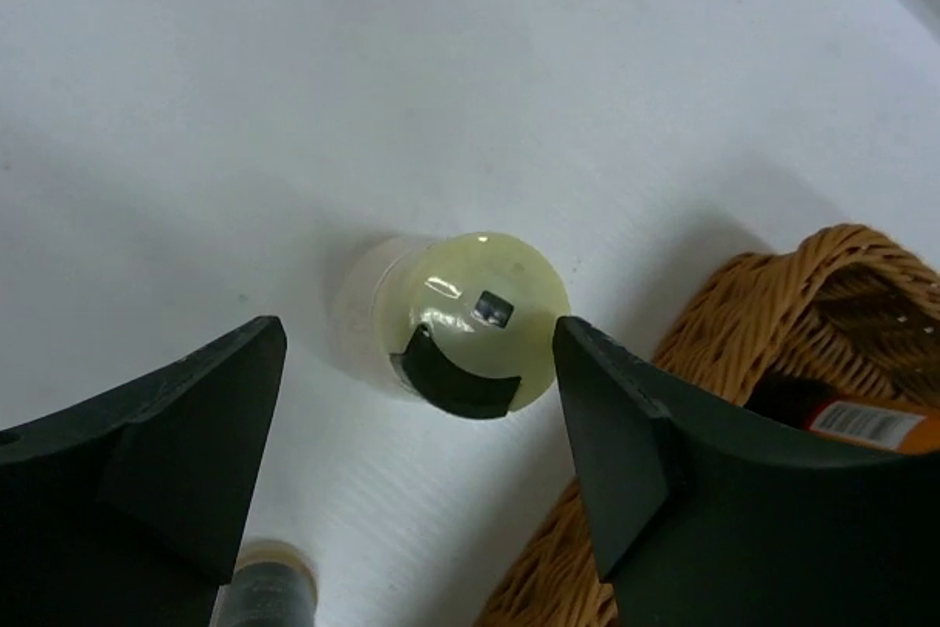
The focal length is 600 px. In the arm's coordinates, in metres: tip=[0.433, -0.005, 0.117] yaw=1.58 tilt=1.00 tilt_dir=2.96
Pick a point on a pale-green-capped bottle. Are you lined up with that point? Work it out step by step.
Pale-green-capped bottle: pixel (476, 323)
Going straight down, the gripper lands at: (415, 331)
Gap right in the picture ≈ 0.015 m
Gap up in the picture ≈ 0.002 m
Picture right, in the arm's axes = (cos(yaw), sin(yaw)) = (cos(1.58), sin(1.58)) = (-0.009, 1.000)
Picture up, in the arm's axes = (-sin(yaw), cos(yaw)) = (-1.000, -0.009)
Move = gap right × picture right + gap up × picture up = 0.015 × (-0.009, 1.000) + 0.002 × (-1.000, -0.009) = (-0.002, 0.015) m
Target = tip + move = (0.433, -0.005) + (-0.002, 0.015) = (0.431, 0.010) m
Distance to move = √((-0.002)² + 0.015²) = 0.015 m
Lined up (within 0.02 m)? 0.015 < 0.02, so yes
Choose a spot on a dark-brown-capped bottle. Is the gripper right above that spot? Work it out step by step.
Dark-brown-capped bottle: pixel (269, 589)
Going straight down, the gripper lands at: (415, 331)
Gap right in the picture ≈ -0.034 m
Gap up in the picture ≈ -0.090 m
Picture right, in the arm's axes = (cos(yaw), sin(yaw)) = (cos(1.58), sin(1.58)) = (-0.009, 1.000)
Picture up, in the arm's axes = (-sin(yaw), cos(yaw)) = (-1.000, -0.009)
Move = gap right × picture right + gap up × picture up = -0.034 × (-0.009, 1.000) + (-0.090) × (-1.000, -0.009) = (0.090, -0.033) m
Target = tip + move = (0.433, -0.005) + (0.090, -0.033) = (0.523, -0.038) m
Distance to move = √(0.090² + (-0.033)²) = 0.096 m
Lined up (within 0.02 m)? 0.096 ≥ 0.02, so no
